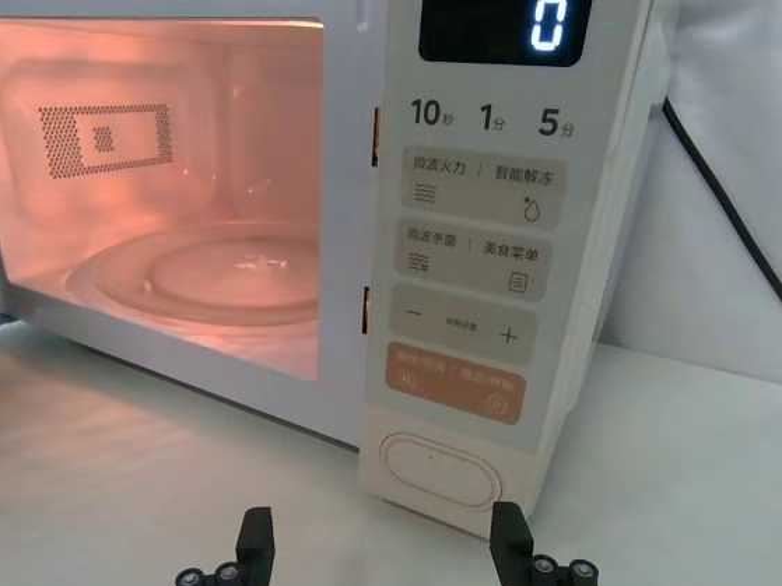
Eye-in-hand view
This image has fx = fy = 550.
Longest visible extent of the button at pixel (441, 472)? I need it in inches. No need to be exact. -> I'd put the button at pixel (441, 472) at 2 in.
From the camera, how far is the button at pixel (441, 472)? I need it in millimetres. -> Approximately 248 mm.
